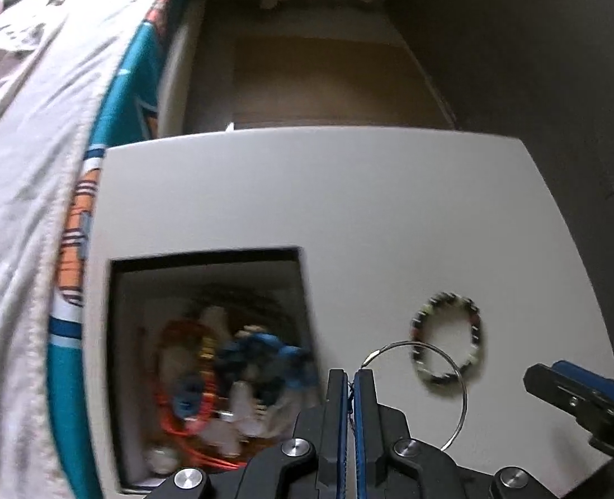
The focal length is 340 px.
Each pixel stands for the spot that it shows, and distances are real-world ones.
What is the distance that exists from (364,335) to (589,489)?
1.126 ft

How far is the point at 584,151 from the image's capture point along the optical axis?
545 millimetres

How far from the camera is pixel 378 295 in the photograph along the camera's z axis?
0.768ft

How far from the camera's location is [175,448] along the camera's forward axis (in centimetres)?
15.5

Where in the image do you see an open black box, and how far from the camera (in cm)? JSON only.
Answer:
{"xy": [208, 260], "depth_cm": 17.5}

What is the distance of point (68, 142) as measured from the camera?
0.264 m

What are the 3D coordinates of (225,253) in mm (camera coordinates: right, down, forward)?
(-42, 2, 174)

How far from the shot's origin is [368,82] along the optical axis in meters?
1.076

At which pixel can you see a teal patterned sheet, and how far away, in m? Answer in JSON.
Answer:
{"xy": [133, 80], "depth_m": 0.350}

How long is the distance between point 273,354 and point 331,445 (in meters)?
0.101

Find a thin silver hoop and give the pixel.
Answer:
(461, 382)

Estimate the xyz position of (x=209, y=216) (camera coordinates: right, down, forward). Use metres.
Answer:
(-0.071, -0.025, 0.246)

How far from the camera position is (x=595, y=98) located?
486mm

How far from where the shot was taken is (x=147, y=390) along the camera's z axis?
0.161 m

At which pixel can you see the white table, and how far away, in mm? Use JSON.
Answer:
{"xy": [345, 192], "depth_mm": 271}

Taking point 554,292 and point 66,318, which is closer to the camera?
point 66,318

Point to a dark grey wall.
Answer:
[596,42]

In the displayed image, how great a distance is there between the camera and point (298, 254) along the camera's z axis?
0.175 meters

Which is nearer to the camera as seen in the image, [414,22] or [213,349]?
[213,349]

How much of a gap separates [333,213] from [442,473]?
0.215 m

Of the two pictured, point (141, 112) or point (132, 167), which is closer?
point (132, 167)

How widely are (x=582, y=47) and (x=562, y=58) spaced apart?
0.222ft
